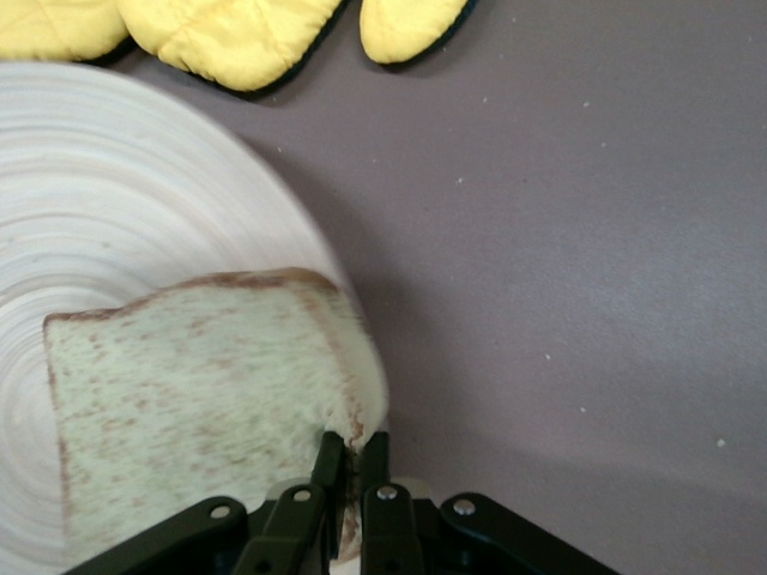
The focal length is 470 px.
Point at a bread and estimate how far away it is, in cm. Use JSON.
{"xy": [200, 389], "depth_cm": 15.3}
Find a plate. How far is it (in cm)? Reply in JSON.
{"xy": [132, 198], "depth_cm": 18.1}
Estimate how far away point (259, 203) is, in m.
0.177
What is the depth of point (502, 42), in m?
0.194
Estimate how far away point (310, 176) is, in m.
0.203
